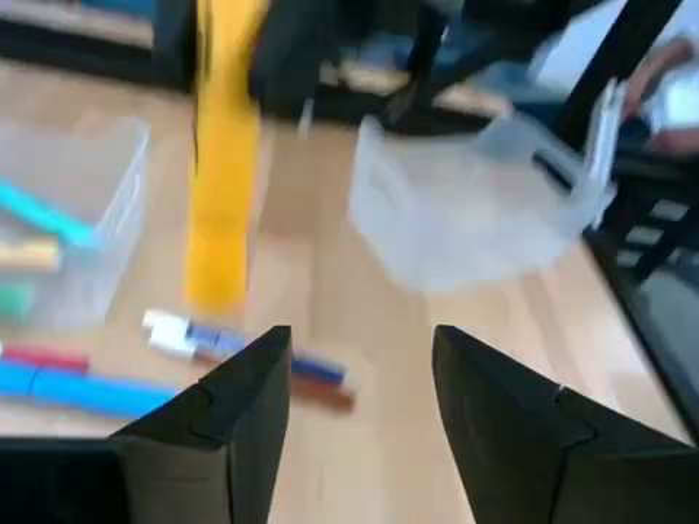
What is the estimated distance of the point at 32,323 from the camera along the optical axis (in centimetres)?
28.0

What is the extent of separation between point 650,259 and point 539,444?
74.3cm

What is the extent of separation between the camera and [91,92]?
0.481m

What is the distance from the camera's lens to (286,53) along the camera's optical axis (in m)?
0.105

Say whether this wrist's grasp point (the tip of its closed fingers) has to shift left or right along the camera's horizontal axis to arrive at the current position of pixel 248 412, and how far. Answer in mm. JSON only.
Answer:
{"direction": "left", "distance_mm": 17}

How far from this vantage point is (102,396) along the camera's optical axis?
9.84 inches

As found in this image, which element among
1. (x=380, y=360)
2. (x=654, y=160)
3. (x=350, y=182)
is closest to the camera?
(x=380, y=360)

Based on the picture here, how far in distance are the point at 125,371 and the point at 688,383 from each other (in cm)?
41.7

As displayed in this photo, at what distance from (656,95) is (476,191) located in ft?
3.276

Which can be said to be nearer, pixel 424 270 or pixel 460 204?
pixel 424 270

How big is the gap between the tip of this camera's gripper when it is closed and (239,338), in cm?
21.2

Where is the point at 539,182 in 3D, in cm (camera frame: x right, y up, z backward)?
(18.5, 7.8, -47.4)

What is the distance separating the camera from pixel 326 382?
29.8 cm

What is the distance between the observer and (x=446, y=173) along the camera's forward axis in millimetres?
492

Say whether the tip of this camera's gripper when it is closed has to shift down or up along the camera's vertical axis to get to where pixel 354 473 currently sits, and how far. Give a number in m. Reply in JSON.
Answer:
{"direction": "down", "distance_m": 0.102}

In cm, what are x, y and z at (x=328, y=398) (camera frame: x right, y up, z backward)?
(-1.4, -8.5, -29.3)

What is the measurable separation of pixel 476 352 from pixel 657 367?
38.4 cm

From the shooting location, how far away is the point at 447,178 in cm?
49.6

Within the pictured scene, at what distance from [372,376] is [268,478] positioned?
0.241 metres

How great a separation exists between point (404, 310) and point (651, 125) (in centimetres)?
114.0

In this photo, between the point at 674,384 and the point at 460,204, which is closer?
the point at 674,384

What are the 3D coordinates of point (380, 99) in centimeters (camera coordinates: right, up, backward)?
(3.6, 19.4, -56.8)

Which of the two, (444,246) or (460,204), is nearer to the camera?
(444,246)

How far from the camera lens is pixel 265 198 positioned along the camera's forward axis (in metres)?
0.426

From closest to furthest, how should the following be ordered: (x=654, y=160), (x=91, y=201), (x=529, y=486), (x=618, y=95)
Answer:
(x=529, y=486) → (x=91, y=201) → (x=618, y=95) → (x=654, y=160)

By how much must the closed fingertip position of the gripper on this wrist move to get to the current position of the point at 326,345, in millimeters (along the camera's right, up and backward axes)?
(-19, -38, -218)

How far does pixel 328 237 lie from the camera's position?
40.7 cm
